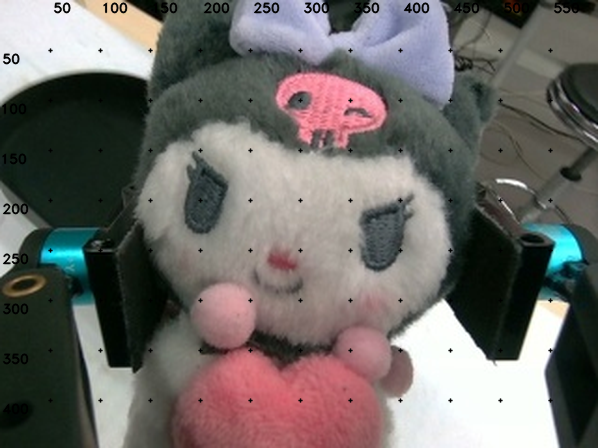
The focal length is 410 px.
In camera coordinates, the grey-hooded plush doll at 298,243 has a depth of 7.5 cm.
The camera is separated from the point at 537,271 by 8.2 cm.
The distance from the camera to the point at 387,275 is 7.9 cm.
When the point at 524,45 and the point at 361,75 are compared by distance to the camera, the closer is the point at 361,75.
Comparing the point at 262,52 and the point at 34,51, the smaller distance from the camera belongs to the point at 262,52.
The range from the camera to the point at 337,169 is 7.6 cm.
